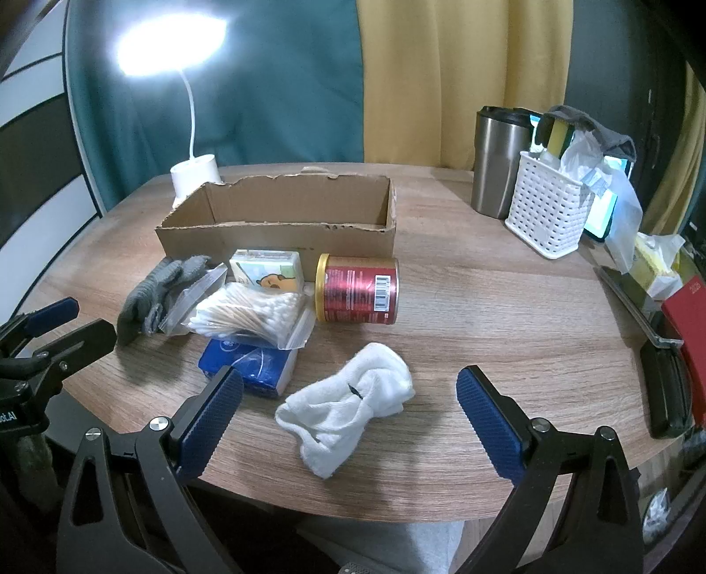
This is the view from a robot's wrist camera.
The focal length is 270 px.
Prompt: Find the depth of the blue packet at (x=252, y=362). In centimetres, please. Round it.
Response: Around 18 cm.

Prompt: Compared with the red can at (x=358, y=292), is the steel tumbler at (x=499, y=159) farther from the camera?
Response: Yes.

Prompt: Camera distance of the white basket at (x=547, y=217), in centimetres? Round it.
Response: Around 26 cm.

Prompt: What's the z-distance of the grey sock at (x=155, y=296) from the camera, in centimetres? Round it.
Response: Around 20 cm.

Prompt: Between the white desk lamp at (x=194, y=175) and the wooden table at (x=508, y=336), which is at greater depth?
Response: The white desk lamp.

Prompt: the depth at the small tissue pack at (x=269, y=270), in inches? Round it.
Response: Around 9 in.

